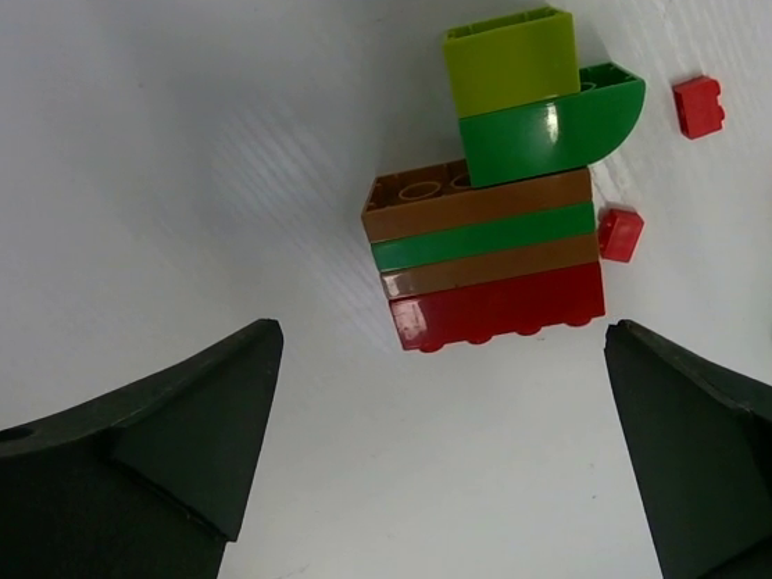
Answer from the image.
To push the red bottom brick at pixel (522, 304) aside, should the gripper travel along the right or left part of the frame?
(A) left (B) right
(B)
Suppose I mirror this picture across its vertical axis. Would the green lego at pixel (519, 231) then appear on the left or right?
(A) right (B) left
(B)
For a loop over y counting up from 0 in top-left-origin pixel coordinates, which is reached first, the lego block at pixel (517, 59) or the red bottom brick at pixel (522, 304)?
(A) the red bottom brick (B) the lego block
(B)
